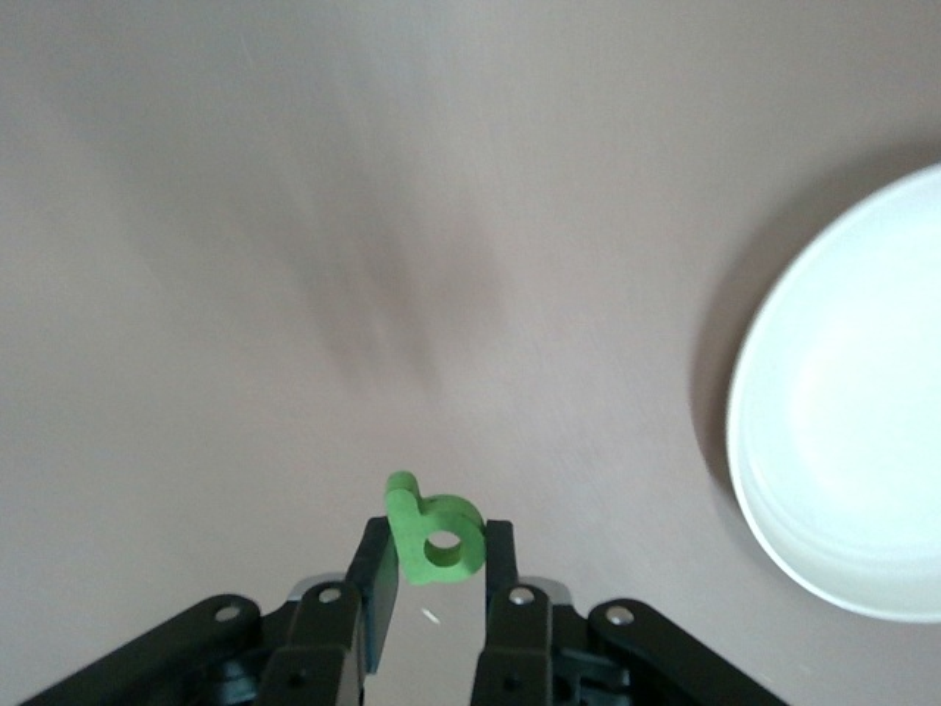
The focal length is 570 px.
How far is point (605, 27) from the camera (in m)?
0.22
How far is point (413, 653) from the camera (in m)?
0.28
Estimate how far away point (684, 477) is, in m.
0.27
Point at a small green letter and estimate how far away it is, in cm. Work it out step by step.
Pixel: (416, 515)
Opposite edges: (392, 529), (483, 522)
Apparent size = sqrt((483 - 392)^2 + (529 - 522)^2) = 91 px
Physical size ≈ 2.4 cm
Distance from the camera = focal length * physical size / apparent size = 570 * 2.4 / 91 = 15.0 cm
